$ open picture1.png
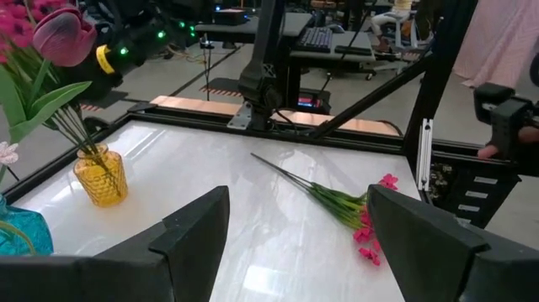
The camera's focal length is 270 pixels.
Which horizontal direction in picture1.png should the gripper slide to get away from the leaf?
Right
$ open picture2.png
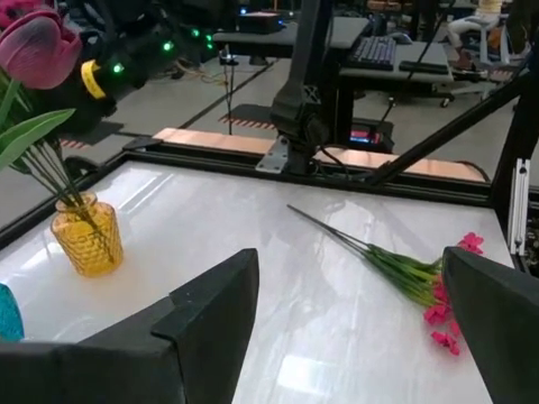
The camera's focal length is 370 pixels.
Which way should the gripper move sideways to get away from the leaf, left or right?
Right
